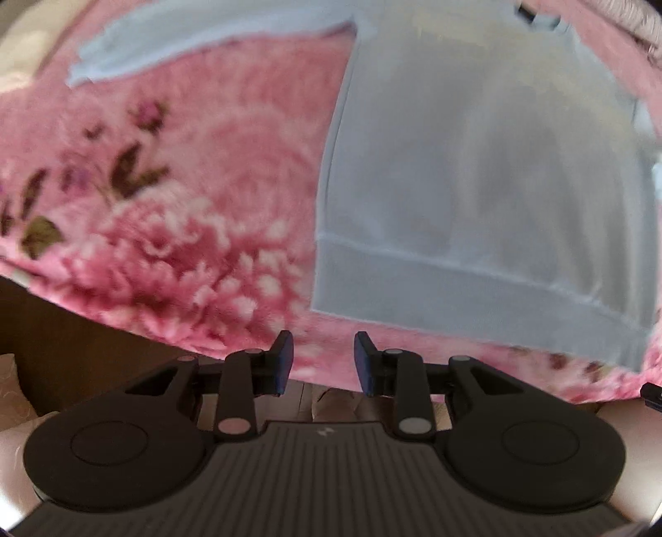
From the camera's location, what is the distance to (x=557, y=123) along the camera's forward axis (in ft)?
0.758

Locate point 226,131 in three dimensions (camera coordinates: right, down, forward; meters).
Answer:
(-0.077, -0.112, 0.211)

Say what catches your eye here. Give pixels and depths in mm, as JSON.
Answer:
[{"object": "pink floral blanket", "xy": [198, 198], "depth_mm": 204}]

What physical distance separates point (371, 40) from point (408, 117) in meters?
0.100

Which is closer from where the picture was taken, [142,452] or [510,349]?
[142,452]

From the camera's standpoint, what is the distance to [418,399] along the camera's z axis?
7.5cm

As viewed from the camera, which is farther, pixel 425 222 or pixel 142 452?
pixel 425 222

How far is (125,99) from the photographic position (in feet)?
0.696

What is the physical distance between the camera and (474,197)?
21.8cm

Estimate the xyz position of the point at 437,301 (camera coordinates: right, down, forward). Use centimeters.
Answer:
(8.0, 1.9, 21.3)

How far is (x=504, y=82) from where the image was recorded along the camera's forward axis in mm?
235

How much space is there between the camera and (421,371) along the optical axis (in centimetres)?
9.0

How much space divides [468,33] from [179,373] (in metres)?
0.407

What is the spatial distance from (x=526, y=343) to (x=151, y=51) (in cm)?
46.1

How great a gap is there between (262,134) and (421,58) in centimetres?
17.9

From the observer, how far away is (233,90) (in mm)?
217

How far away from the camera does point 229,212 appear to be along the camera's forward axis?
0.670 feet
